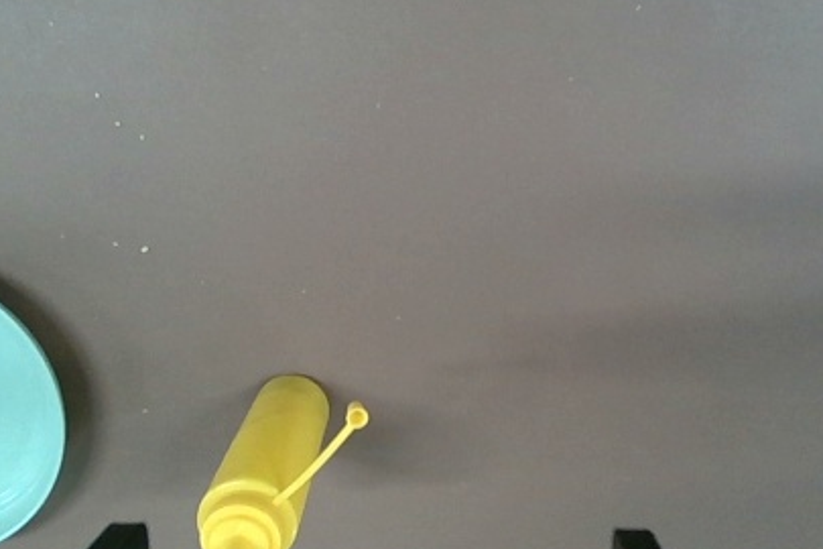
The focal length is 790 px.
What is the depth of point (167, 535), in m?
0.529
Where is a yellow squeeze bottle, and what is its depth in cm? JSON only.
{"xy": [252, 507], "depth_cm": 36.4}
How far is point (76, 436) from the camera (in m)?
0.511
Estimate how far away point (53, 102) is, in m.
0.461
